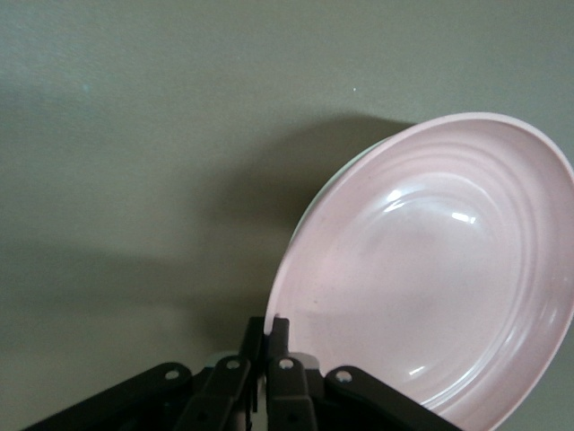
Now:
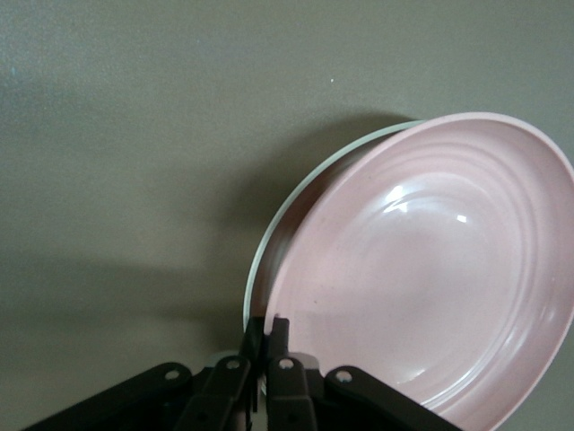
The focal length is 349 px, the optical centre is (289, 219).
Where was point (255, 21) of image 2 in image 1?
[284, 43]
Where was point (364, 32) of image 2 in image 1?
[379, 50]
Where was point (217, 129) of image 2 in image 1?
[251, 136]
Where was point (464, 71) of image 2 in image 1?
[468, 81]
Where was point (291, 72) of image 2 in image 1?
[315, 86]
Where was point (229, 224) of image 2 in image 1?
[260, 218]
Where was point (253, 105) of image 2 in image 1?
[282, 115]
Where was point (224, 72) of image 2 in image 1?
[258, 87]
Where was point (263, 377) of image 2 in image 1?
on the gripper
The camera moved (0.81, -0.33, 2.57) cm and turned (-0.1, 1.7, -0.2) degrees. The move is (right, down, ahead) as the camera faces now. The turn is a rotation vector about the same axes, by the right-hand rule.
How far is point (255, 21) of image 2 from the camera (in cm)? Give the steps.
Match in image 1: (284, 43)
Lens distortion: small
With the camera's turn undone = (284, 43) rotated by (0.1, -1.7, 0.2) degrees = (274, 42)
Parallax in y = 42 - 21 = 21 px
Pixels from centre = 42 - 219 = -177 px
Depth = (focal length · move down - pixels from centre · move ahead) / parallax = (349 · (-0.33) - (-177) · 2.57) / 21 = (-115.17 - (-454.89)) / 21 = 339.72 / 21 = 16.2 cm
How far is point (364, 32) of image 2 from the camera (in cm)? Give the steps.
Match in image 1: (379, 50)
Lens distortion: small
With the camera's turn undone = (379, 50) rotated by (0.1, -1.7, 0.2) degrees = (369, 51)
Parallax in y = 51 - 32 = 19 px
Pixels from centre = 51 - 219 = -168 px
Depth = (focal length · move down - pixels from centre · move ahead) / parallax = (349 · (-0.33) - (-168) · 2.57) / 19 = (-115.17 - (-431.76)) / 19 = 316.59 / 19 = 16.7 cm
